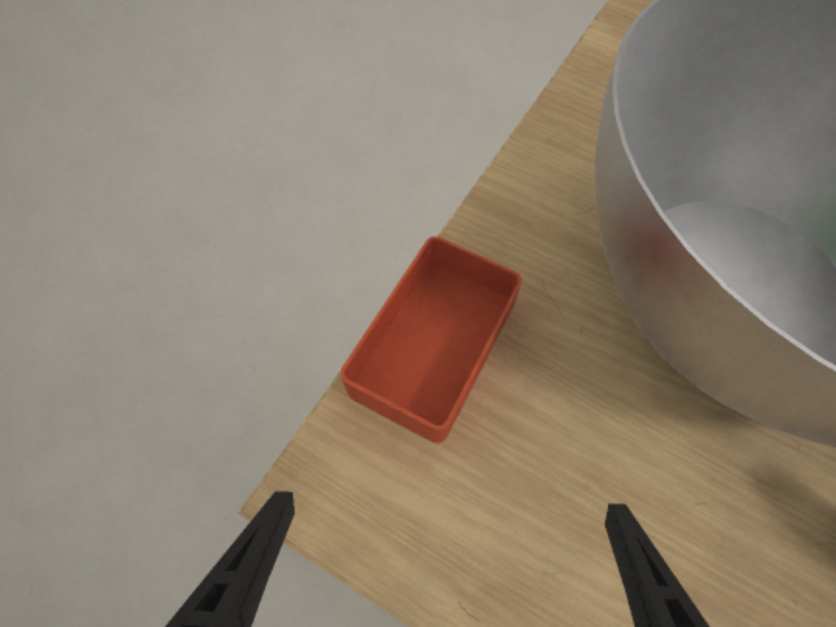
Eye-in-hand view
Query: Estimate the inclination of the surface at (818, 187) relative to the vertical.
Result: 32°
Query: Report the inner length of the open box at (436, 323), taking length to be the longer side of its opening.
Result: 0.078 meters
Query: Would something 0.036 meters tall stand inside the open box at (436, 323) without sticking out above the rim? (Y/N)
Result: N
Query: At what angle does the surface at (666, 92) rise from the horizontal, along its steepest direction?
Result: 69°
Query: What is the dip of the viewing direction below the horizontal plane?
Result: 64°
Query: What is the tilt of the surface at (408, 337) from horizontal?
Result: 0°
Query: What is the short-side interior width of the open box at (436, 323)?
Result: 0.046 meters
